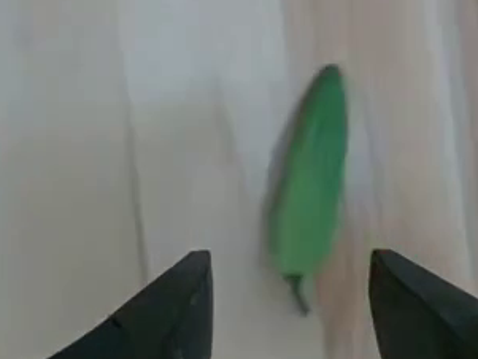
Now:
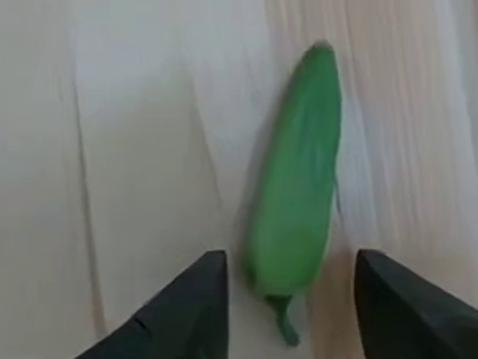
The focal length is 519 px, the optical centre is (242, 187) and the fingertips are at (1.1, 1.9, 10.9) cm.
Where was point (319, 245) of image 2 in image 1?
[329, 234]
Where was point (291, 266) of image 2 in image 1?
[305, 250]
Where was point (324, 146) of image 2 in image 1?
[335, 151]
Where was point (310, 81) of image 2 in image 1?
[323, 99]
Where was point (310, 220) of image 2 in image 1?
[321, 213]
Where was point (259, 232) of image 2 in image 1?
[280, 221]
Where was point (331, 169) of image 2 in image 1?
[340, 169]
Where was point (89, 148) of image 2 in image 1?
[139, 150]
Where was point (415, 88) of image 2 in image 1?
[409, 101]
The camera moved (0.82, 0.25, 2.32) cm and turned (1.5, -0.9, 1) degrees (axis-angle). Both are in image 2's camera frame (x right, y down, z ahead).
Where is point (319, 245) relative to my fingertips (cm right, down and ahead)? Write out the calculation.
Match in image 1: (329, 234)
Lens distortion: small
With the camera's turn undone = (329, 234) rotated by (-1.5, 0.9, -1) degrees = (339, 246)
Shift in x = 339 − 319 = 20 px
Pixels from centre = 339 − 242 = 97 px
Depth = (focal length × move right − pixels from centre × move ahead) / shift = (519 × 0.82 − 97 × 2.32) / 20 = (425.58 − 225.04) / 20 = 200.54 / 20 = 10.0 cm
Right of the camera = (x − centre x) × depth / focal length = (319 − 242) × 10.0 / 519 = 1.5 cm
Down from the camera = (y − centre y) × depth / focal length = (245 − 187) × 10.0 / 519 = 1.1 cm
Offset = (right, down, depth) − fingertips = (1.5, 1.1, 10.0) − (1.1, 1.9, 10.9) = (0.4, -0.8, -0.9) cm
Between the fingers? yes
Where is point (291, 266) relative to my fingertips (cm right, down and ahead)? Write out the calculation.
Match in image 1: (305, 250)
Lens distortion: small
With the camera's turn undone = (305, 250) rotated by (-1.5, 0.9, -1) degrees = (315, 263)
Shift in x = 315 − 291 = 24 px
Pixels from centre = 315 − 242 = 73 px
Depth = (focal length × move right − pixels from centre × move ahead) / shift = (519 × 0.82 − 73 × 2.32) / 24 = (425.58 − 169.36) / 24 = 256.22 / 24 = 10.7 cm
Right of the camera = (x − centre x) × depth / focal length = (291 − 242) × 10.7 / 519 = 1.0 cm
Down from the camera = (y − centre y) × depth / focal length = (266 − 187) × 10.7 / 519 = 1.6 cm
Offset = (right, down, depth) − fingertips = (1.0, 1.6, 10.7) − (1.1, 1.9, 10.9) = (-0.1, -0.3, -0.2) cm
Between the fingers? yes
